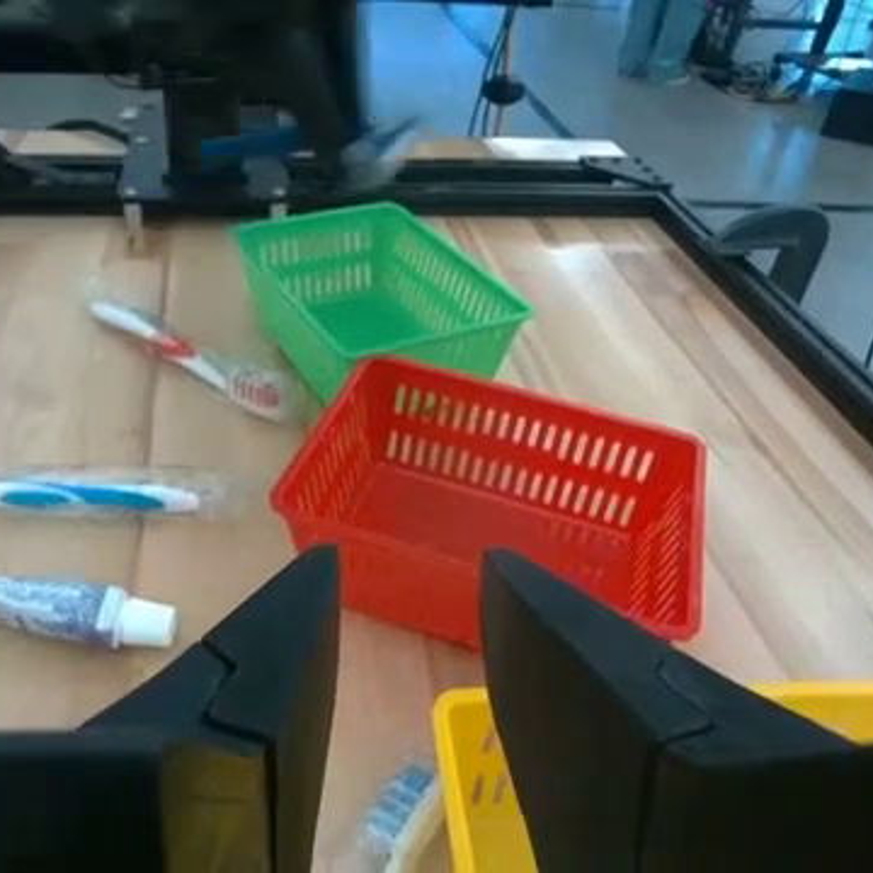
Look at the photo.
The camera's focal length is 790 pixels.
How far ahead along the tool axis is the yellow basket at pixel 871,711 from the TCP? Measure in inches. 3.8 in in the pointing direction.
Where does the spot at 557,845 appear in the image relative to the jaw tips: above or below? The spot at 557,845 appears below the jaw tips in the image.
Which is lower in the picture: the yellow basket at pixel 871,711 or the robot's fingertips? In the picture, the yellow basket at pixel 871,711 appears lower than the robot's fingertips.
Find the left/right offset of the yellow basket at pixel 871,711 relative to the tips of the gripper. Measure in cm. Probably 14.6 cm right.
